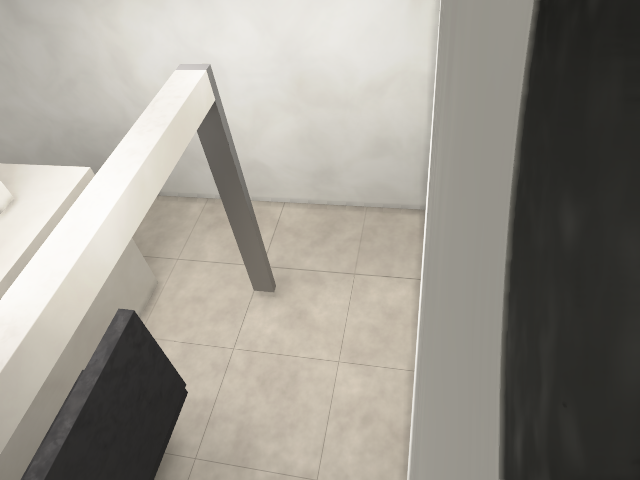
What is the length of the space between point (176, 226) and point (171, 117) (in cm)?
191.0

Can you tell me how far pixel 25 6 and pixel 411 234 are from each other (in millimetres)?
2629

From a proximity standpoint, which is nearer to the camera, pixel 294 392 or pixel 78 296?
pixel 78 296

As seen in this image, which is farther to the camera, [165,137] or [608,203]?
[165,137]

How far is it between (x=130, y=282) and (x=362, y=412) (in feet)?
4.95

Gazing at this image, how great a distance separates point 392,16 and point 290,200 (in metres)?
1.48

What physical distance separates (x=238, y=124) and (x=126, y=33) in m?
0.79

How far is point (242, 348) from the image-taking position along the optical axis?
268.4 cm

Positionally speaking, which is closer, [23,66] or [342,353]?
[342,353]

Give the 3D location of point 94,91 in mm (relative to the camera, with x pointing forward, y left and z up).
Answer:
(3047, 1438, 947)

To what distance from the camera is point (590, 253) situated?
0.793 ft

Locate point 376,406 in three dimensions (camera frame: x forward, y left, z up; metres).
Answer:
(2.376, -0.281, -0.828)

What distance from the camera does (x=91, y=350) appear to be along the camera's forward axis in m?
2.49

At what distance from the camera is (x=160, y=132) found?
1.56 metres

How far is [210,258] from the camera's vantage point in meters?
3.17

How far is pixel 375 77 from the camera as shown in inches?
102.52

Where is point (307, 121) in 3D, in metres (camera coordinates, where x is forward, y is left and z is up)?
(2.904, 0.076, 0.720)

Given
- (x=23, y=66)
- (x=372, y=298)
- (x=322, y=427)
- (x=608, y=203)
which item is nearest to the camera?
(x=608, y=203)

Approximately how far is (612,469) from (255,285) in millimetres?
2698

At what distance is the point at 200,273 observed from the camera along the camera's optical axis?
3095 mm

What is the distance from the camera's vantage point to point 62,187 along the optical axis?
230.0 cm

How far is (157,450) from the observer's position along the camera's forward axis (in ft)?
5.88

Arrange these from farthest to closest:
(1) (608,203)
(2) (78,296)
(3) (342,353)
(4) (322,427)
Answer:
(3) (342,353) > (4) (322,427) > (2) (78,296) > (1) (608,203)
